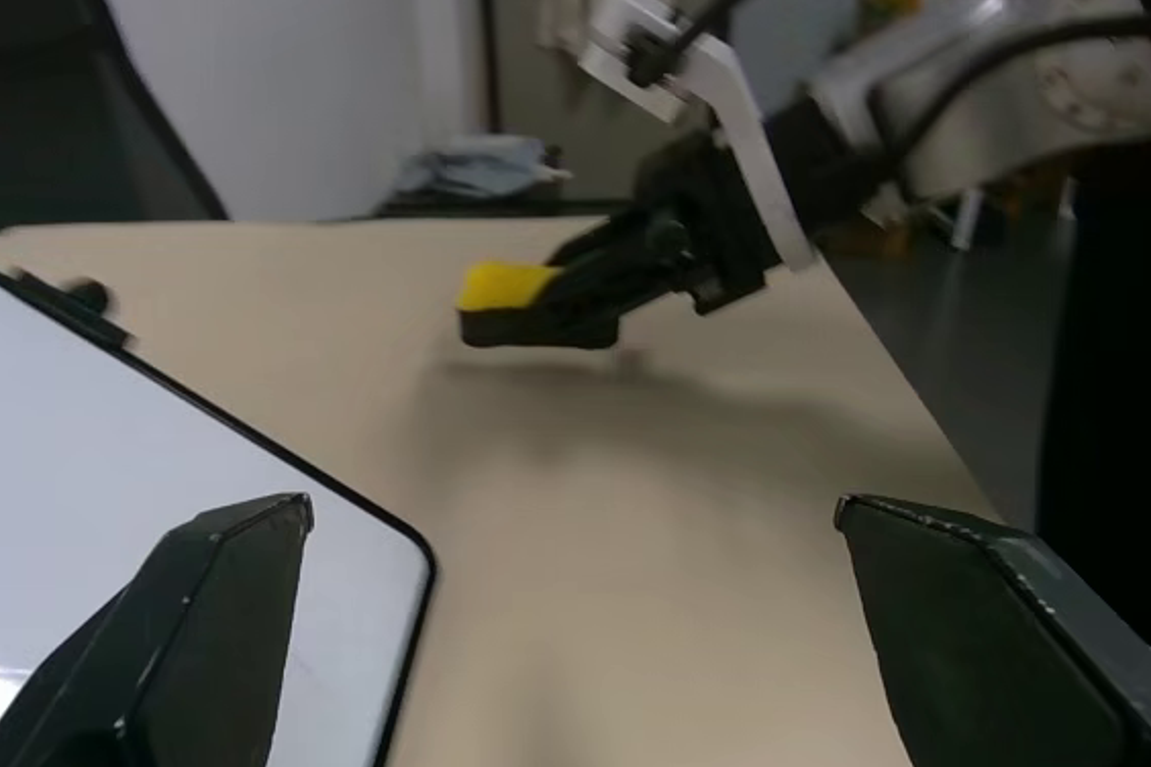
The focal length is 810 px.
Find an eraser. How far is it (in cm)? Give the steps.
Location: (503, 290)
Opposite edges: (458, 307), (588, 307)
Apparent span = 588 − 458 = 130 px
Real span ≈ 5.5 cm
Distance = focal length × real span / apparent span = 810 × 5.5 / 130 = 34.3 cm
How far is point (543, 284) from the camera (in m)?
0.323
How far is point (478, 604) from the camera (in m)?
0.257
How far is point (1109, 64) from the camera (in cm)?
22.8
